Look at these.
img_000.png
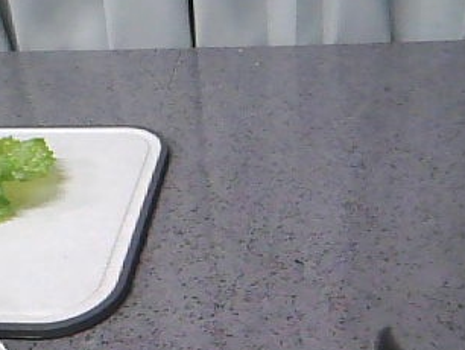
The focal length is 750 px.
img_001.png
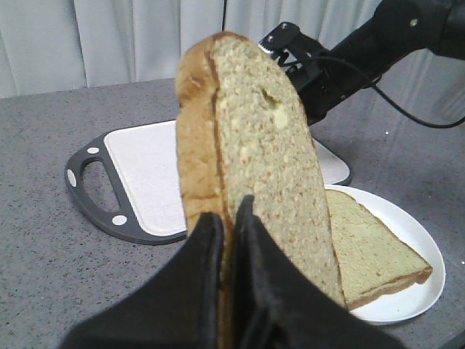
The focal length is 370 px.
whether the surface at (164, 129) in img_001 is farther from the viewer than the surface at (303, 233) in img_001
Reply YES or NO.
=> YES.
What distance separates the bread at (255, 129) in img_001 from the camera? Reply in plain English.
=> Around 14.7 cm.
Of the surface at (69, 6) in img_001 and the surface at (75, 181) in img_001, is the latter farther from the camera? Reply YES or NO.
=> NO.
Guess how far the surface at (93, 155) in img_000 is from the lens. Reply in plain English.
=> Roughly 59.0 cm from the viewpoint.
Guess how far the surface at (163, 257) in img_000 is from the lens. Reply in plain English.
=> Looks like 48.4 cm.
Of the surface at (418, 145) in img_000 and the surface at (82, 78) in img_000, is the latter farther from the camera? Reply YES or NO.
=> YES.
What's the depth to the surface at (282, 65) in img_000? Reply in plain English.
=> I'd estimate 74.0 cm.
